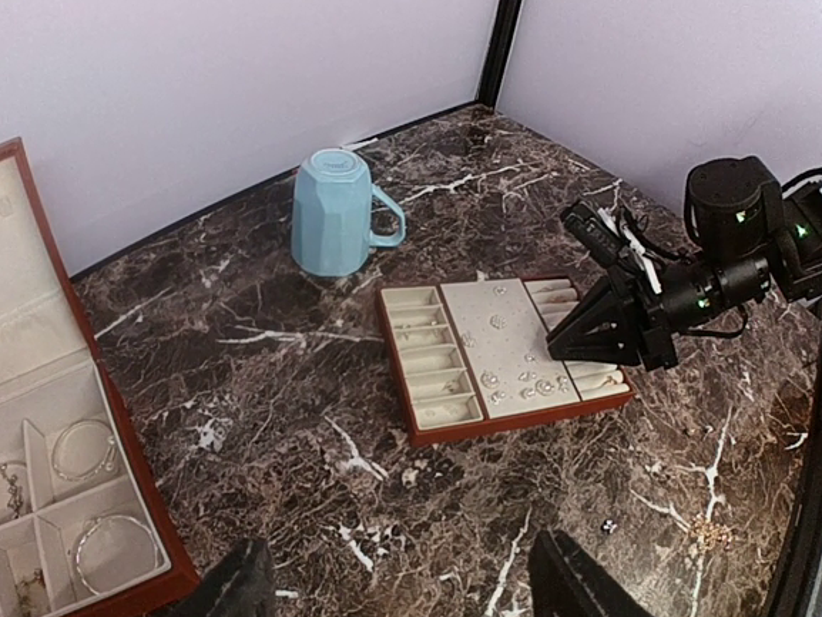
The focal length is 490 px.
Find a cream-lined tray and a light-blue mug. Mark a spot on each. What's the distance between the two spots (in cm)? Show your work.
Cream-lined tray: pixel (476, 369), depth ~ 40.5 cm
Light-blue mug: pixel (334, 238), depth ~ 45.7 cm
Difference in the image plane ~ 17.1 cm
Depth difference = 45.7 - 40.5 = 5.2 cm
Straight-line distance = sqrt(difference in the image plane**2 + depth difference**2) = sqrt(17.1**2 + 5.2**2) = 17.9 cm
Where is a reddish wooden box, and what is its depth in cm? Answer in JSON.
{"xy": [29, 376], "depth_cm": 29.8}
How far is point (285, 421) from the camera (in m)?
0.377
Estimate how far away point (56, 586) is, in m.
0.230
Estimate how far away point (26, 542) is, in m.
0.258
